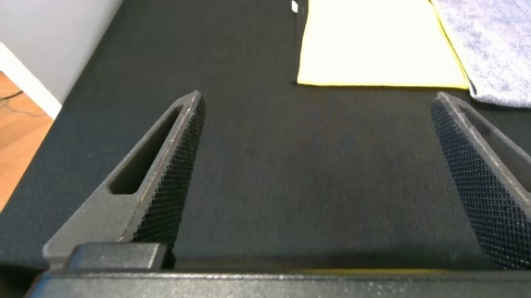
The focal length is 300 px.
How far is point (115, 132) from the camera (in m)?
0.364
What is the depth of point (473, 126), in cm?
10.0
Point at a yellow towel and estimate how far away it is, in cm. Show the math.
Pixel: (375, 33)
Edge pixels: (304, 31), (444, 35)
Apparent size = sqrt((444 - 304)^2 + (35 - 31)^2) = 140 px
Real size ≈ 22.1 cm
Depth = focal length * real size / apparent size = 300 * 22.1 / 140 = 47.4 cm
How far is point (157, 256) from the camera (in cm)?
6.1
